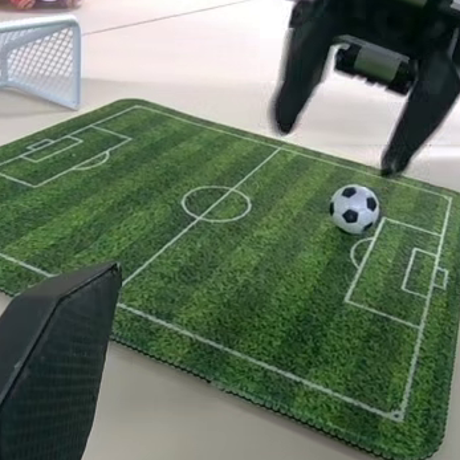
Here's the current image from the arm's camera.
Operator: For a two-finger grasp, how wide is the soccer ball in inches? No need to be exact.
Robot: ~1 inch
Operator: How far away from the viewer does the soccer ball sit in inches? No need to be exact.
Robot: ~10 inches
